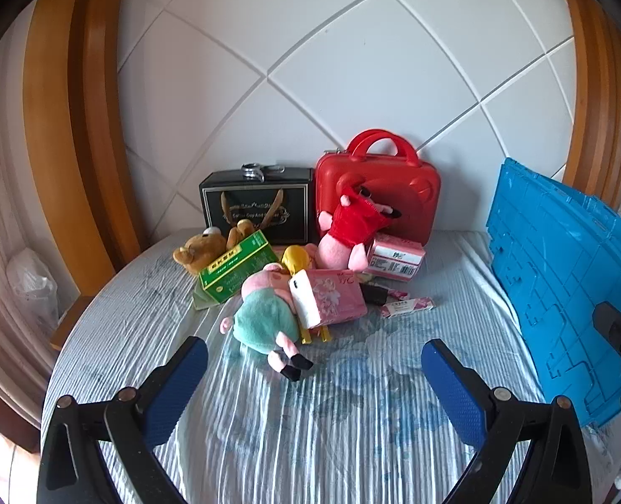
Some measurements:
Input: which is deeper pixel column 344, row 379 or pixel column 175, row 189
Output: The more distant is pixel column 175, row 189.
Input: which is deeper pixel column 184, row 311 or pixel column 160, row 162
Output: The more distant is pixel column 160, row 162.
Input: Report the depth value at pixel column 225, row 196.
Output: I'd estimate 58.7 centimetres.
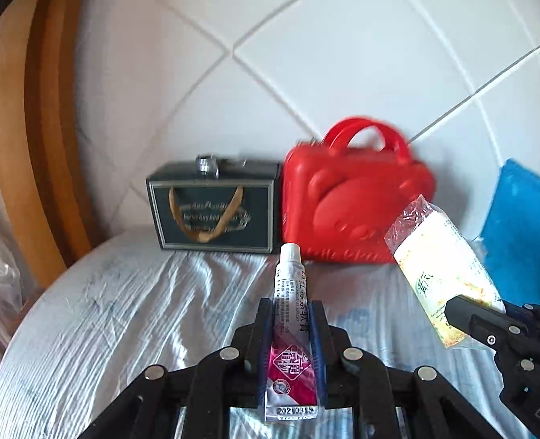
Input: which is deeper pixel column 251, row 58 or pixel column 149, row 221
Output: The more distant is pixel column 149, row 221.
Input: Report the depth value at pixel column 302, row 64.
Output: I'd estimate 44.3 centimetres.
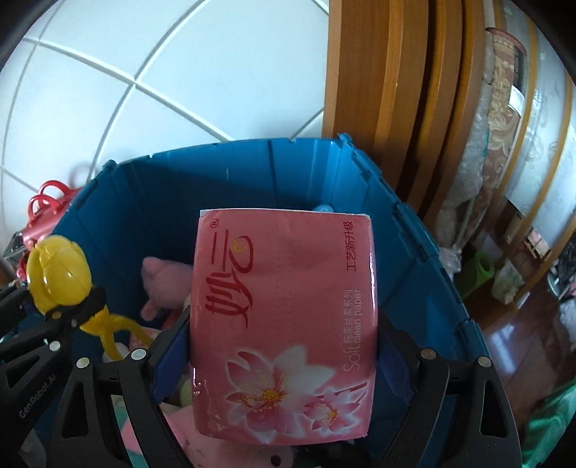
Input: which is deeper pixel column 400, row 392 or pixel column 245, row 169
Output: The more distant is pixel column 245, row 169.
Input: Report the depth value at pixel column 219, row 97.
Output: I'd estimate 40.4 centimetres.
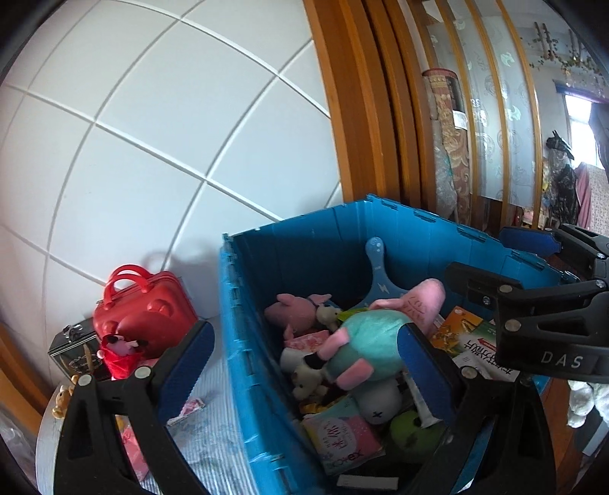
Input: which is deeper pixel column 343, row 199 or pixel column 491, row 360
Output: The more distant is pixel column 343, row 199.
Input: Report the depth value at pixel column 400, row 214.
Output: I'd estimate 48.9 centimetres.
